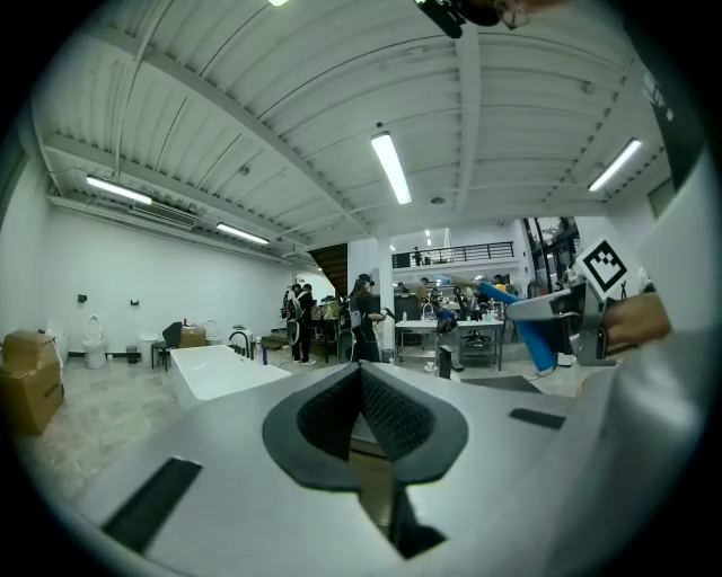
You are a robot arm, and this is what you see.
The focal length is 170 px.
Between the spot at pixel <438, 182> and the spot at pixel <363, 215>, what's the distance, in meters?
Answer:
1.530 meters
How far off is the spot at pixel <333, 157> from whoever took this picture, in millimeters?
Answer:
1781 millimeters
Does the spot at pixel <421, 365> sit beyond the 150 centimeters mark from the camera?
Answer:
yes
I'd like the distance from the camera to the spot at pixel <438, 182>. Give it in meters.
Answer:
2.187 meters
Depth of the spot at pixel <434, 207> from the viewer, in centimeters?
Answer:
291.7 centimeters
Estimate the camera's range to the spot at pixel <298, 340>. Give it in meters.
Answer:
2.983 meters
